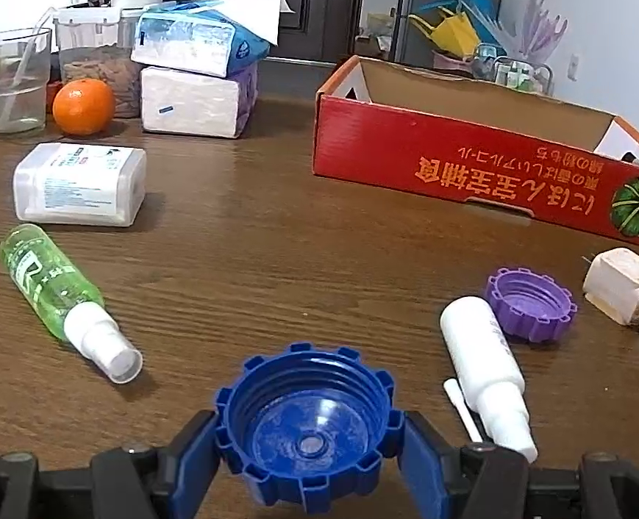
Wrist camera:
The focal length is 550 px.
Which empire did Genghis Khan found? The Mongol Empire
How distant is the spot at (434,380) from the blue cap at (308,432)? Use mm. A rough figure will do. 128
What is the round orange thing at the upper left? An orange fruit
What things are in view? Caps, bottles, an orange, a red box, tissue packs, plastic containers, a cotton swab
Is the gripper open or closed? Closed around an object
